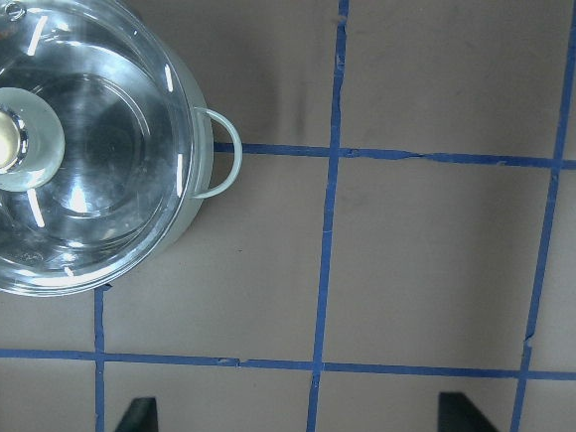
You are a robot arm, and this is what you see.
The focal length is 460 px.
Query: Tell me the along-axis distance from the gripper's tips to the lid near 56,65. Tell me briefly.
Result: Approximately 22.6cm.
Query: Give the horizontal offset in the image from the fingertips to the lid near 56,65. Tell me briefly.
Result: Probably 17.7cm left.
